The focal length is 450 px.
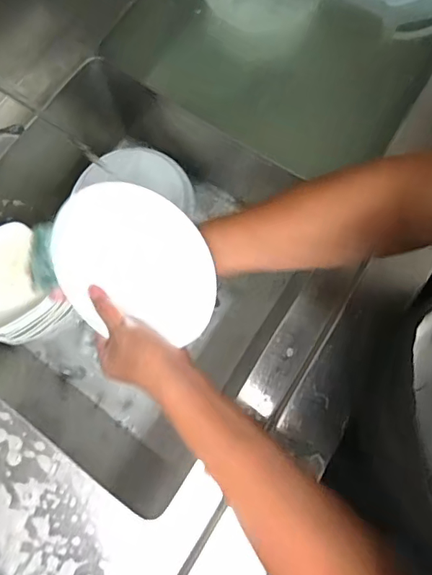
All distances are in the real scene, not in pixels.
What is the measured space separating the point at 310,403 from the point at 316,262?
0.207 metres

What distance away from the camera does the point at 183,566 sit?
1.959 ft

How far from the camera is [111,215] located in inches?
17.70

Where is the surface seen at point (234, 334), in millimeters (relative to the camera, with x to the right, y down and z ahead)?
(34, 85, 1020)

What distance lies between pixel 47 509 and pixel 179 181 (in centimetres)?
51.4

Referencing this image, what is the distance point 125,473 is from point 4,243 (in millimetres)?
475

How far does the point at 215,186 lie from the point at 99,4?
0.417m

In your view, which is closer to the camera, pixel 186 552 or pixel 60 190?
pixel 186 552

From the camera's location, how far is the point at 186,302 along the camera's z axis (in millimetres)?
477

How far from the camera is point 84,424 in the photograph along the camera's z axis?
0.895 meters

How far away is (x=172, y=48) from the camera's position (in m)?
0.753

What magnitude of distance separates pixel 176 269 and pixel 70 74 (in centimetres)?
45.3

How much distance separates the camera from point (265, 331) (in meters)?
0.888

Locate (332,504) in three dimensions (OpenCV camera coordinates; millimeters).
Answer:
(90, 163, 409)

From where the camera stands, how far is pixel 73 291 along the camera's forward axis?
0.511 metres

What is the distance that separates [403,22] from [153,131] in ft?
1.624

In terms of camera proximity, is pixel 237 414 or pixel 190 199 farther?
pixel 190 199

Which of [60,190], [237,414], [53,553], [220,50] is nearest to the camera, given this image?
[237,414]

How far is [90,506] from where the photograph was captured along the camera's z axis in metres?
0.602

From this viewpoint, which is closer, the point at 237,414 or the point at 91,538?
the point at 237,414

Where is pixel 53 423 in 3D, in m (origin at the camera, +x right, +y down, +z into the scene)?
(-0.305, 0.233, 0.875)

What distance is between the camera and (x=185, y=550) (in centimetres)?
60.1

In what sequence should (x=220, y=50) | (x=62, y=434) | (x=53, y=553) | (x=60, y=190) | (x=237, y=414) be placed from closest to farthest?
1. (x=237, y=414)
2. (x=53, y=553)
3. (x=220, y=50)
4. (x=62, y=434)
5. (x=60, y=190)
